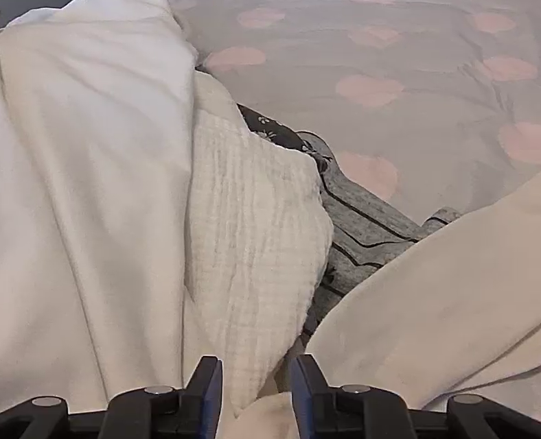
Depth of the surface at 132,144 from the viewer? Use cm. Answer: 25.6 centimetres
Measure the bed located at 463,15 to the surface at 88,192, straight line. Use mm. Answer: 642 millimetres
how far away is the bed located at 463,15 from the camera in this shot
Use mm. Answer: 665 millimetres
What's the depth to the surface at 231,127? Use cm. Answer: 31.6 centimetres
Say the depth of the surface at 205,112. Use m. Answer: 0.316 metres
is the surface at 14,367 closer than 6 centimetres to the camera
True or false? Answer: False
